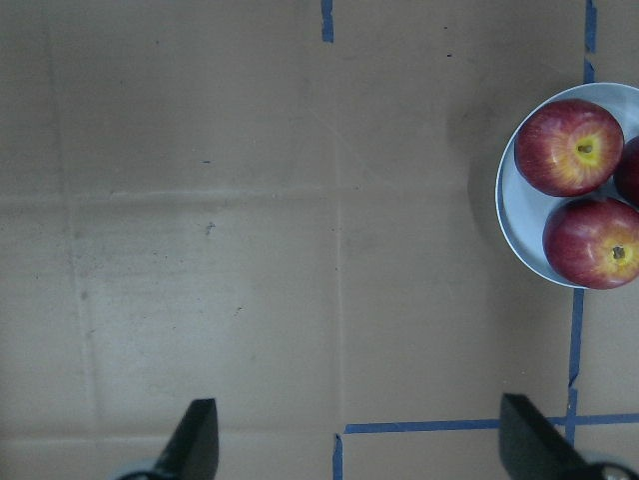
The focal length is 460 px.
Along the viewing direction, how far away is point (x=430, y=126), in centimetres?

Approx. 41.7 centimetres

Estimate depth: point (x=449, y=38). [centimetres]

Approx. 40.5 centimetres

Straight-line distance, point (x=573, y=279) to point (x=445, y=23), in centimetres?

Approx. 24.4 centimetres

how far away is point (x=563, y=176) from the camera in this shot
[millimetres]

Approx. 357 millimetres

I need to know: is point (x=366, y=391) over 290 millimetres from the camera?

Yep

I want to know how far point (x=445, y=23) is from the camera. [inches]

Approx. 15.9 inches

